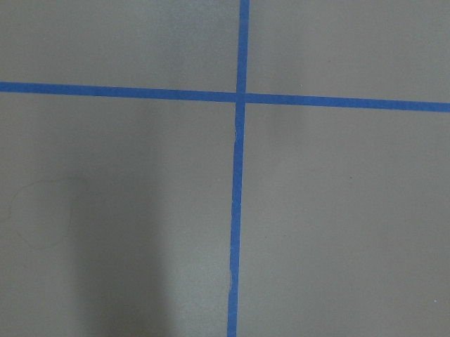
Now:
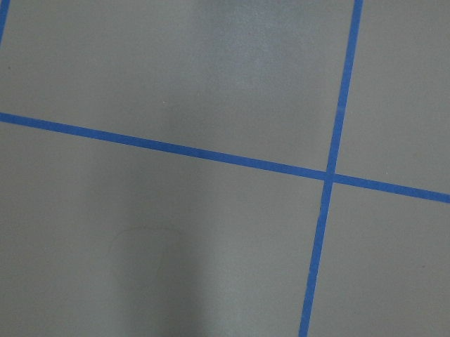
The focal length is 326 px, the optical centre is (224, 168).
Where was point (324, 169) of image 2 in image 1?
[234, 90]
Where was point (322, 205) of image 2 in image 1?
[237, 129]
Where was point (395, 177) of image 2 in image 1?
[310, 89]
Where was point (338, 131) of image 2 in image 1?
[244, 47]
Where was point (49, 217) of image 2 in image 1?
out of view
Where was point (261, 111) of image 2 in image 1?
[157, 36]
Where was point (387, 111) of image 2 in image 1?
[293, 18]
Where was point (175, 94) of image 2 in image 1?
[58, 28]
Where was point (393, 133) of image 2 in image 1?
[302, 41]
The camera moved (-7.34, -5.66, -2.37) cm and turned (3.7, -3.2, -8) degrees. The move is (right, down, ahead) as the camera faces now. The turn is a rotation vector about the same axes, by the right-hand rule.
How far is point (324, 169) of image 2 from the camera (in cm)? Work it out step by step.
In image 1: (234, 90)
Lens distortion: small
Corrected for the turn = (234, 90) rotated by (-3.7, 3.2, 8) degrees = (261, 115)
Shift in x = 261 - 324 = -63 px
Pixels from centre = 261 - 224 = 37 px
Depth = (focal length · move right - pixels from centre · move ahead) / shift = (326 · (-7.34) - 37 · (-2.37)) / (-63) = (-2392.84 - (-87.69)) / (-63) = -2305.15 / (-63) = 36.6 cm
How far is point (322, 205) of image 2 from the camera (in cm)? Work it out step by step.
In image 1: (237, 129)
Lens distortion: small
Corrected for the turn = (237, 129) rotated by (-3.7, 3.2, 8) degrees = (259, 153)
Shift in x = 259 - 322 = -63 px
Pixels from centre = 259 - 224 = 35 px
Depth = (focal length · move right - pixels from centre · move ahead) / shift = (326 · (-7.34) - 35 · (-2.37)) / (-63) = (-2392.84 - (-82.95)) / (-63) = -2309.89 / (-63) = 36.7 cm
